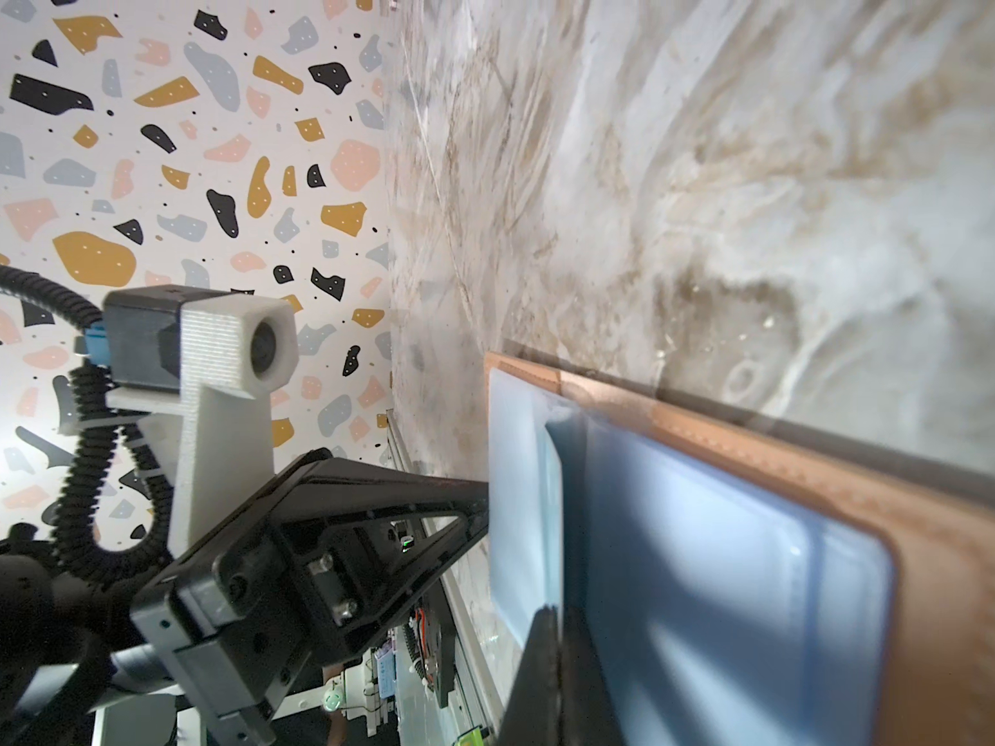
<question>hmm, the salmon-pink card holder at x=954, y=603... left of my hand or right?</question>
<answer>right</answer>
